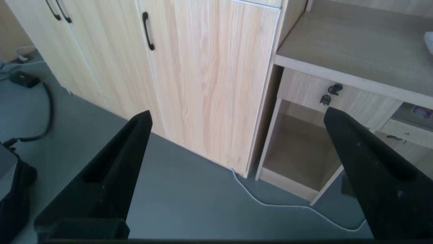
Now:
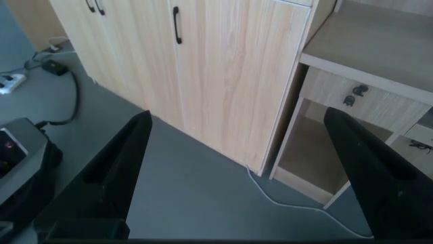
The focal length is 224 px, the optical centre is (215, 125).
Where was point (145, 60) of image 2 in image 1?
[118, 68]
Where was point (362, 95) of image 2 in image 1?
[337, 93]
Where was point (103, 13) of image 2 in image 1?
[70, 21]
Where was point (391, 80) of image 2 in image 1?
[363, 78]
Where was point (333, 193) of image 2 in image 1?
[318, 190]
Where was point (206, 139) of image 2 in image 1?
[188, 145]
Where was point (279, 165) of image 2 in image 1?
[263, 166]
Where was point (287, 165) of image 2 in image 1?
[271, 166]
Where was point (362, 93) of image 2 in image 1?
[338, 92]
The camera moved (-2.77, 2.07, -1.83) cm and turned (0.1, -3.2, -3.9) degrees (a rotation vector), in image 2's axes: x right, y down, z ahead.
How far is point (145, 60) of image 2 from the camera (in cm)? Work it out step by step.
In image 1: (118, 68)
Lens distortion: small
Corrected for the turn = (118, 68) rotated by (-0.1, 3.2, 3.9) degrees = (137, 64)
Shift in x = 137 - 145 = -8 px, too small to triangulate
Estimated depth ≈ 98.3 cm
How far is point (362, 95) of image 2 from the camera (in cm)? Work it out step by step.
In image 1: (337, 93)
Lens distortion: small
Corrected for the turn = (337, 93) rotated by (-0.1, 3.2, 3.9) degrees = (356, 101)
Shift in x = 356 - 362 = -6 px, too small to triangulate
Estimated depth ≈ 59.0 cm
